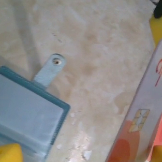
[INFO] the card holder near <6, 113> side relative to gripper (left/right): left
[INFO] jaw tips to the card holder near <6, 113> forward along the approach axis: 11 centimetres
